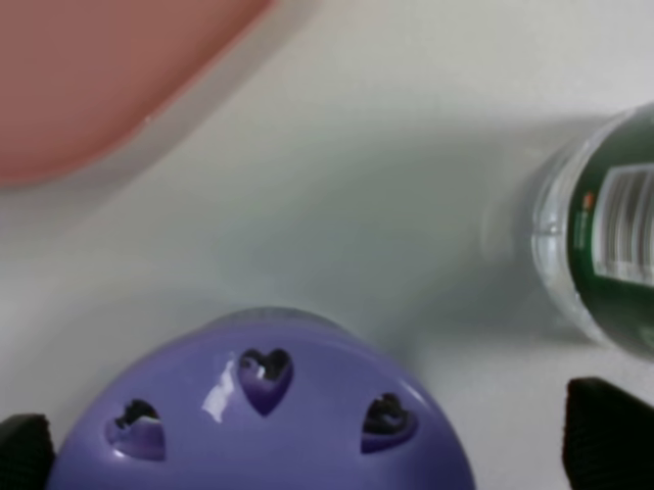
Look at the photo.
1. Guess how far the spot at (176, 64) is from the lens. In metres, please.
about 0.131 metres
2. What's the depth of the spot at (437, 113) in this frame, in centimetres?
about 13.1 centimetres
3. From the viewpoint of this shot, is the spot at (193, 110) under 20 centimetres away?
yes
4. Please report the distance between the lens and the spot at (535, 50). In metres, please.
about 0.132 metres
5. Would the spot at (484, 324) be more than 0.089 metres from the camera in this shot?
yes
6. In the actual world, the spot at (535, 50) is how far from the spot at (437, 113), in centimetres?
about 2.5 centimetres
